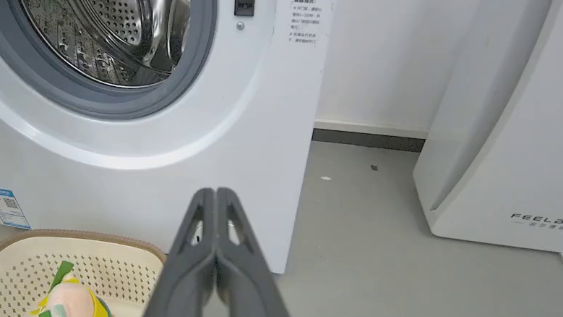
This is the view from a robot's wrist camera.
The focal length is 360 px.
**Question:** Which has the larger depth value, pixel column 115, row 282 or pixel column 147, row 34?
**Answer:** pixel column 147, row 34

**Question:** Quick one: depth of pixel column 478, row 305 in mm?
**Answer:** 700

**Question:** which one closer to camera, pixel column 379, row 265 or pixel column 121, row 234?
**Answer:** pixel column 121, row 234

